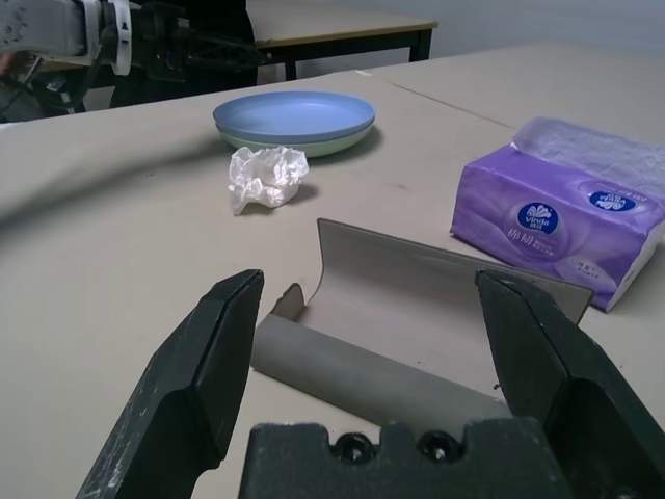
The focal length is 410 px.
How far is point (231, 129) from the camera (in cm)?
44.2
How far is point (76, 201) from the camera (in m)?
0.39
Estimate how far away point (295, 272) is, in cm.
29.7
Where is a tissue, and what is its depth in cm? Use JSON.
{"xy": [266, 177], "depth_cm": 37.5}
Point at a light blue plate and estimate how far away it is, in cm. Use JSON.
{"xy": [273, 116], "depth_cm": 54.6}
